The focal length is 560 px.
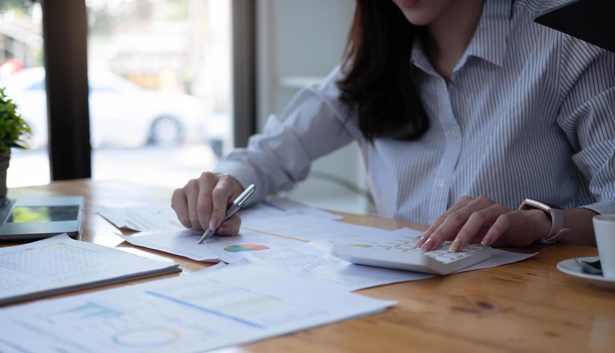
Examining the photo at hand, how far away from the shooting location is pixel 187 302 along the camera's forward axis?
0.56 meters

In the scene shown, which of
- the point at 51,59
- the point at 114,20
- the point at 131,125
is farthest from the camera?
the point at 131,125

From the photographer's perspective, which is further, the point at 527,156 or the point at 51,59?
the point at 51,59

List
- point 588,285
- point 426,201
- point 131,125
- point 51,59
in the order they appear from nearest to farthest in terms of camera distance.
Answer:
point 588,285 → point 426,201 → point 51,59 → point 131,125

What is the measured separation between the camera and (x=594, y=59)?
101 cm

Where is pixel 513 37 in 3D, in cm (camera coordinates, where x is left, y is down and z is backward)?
(-43, -29, -116)

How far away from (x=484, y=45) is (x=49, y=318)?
0.96 meters

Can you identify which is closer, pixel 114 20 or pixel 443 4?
pixel 443 4

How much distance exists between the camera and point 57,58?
7.36 ft

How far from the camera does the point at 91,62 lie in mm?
2527

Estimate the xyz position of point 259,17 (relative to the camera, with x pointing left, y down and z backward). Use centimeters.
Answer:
(25, -84, -294)

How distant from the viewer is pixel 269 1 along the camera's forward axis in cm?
292

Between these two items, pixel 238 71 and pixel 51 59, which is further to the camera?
pixel 238 71

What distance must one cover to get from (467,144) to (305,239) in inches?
18.3

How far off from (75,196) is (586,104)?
1.09m

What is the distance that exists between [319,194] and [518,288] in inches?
99.5

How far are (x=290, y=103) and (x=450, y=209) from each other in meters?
0.73

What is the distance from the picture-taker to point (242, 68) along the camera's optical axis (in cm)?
297

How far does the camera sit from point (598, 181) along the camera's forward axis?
1.00 meters

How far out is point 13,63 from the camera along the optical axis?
2.27 metres

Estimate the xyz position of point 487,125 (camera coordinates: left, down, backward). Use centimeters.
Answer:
(-37, -11, -116)

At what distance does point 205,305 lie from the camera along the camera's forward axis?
0.55m

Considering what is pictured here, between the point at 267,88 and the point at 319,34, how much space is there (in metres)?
0.41
